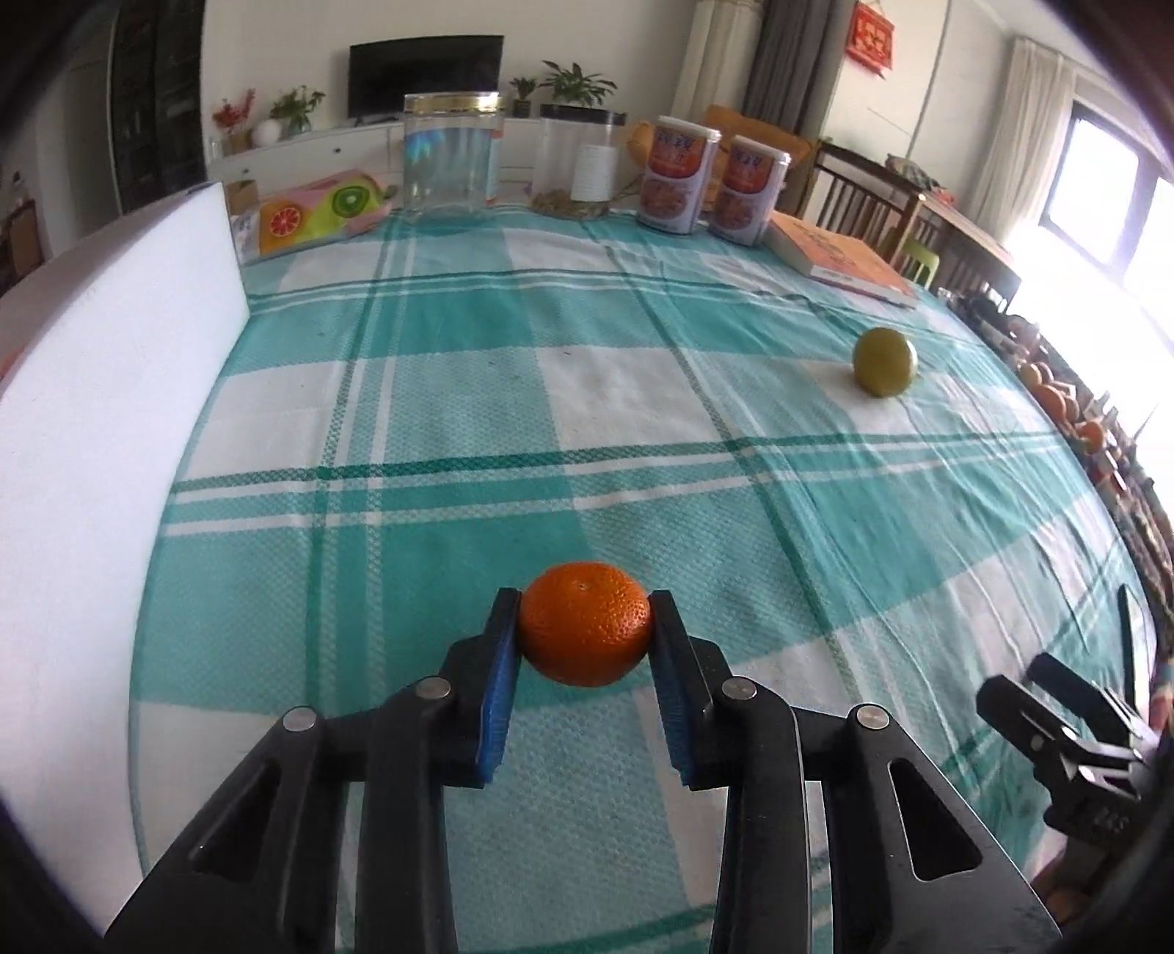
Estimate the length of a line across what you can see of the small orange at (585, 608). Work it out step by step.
Actual span ~ 3.1 cm
Endpoints: (585, 561), (585, 687)
Span in the image = 687 - 561 = 126 px
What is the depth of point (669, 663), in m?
0.086
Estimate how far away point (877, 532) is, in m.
0.187
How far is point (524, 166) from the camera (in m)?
2.080
